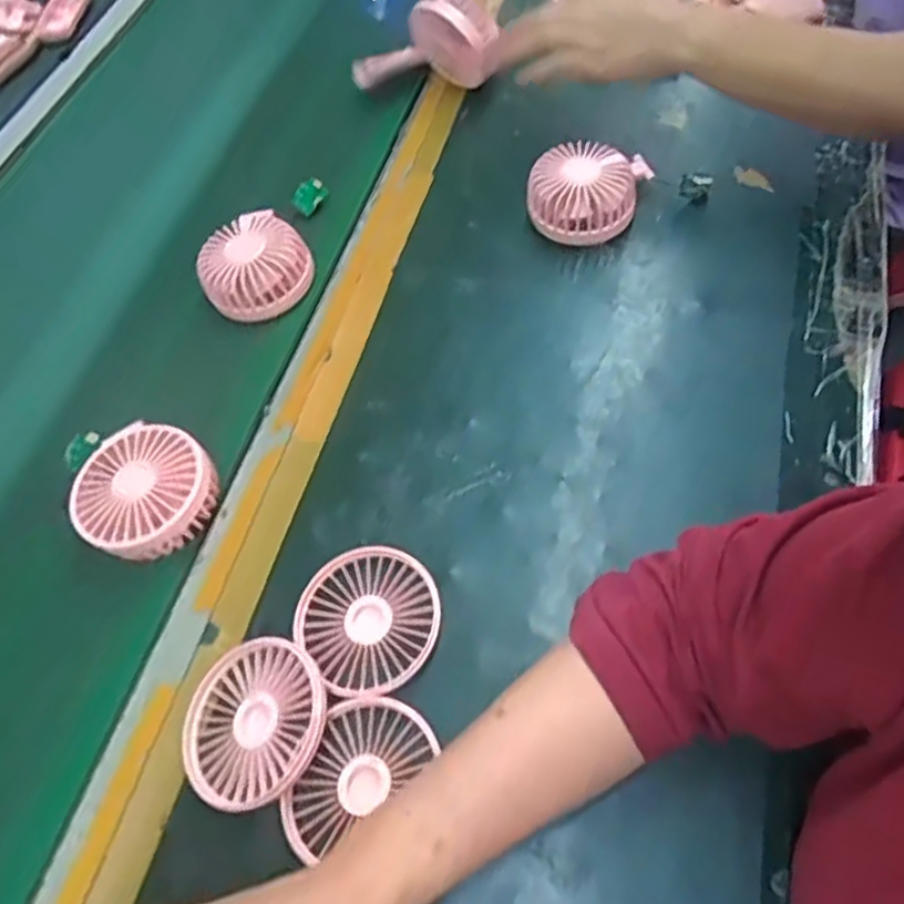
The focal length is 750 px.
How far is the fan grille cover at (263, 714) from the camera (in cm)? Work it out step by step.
Edges: (253, 638), (253, 811)
Physical size ≈ 10.1 cm
Size in pixels = 811 - 638 = 173 px
Distance = focal length * physical size / size in pixels = 750 * 10.1 / 173 = 43.8 cm
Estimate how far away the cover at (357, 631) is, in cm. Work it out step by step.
Edges: (369, 545), (368, 694)
Physical size ≈ 9.3 cm
Size in pixels = sqrt((369 - 368)^2 + (694 - 545)^2) = 149 px
Distance = focal length * physical size / size in pixels = 750 * 9.3 / 149 = 46.8 cm
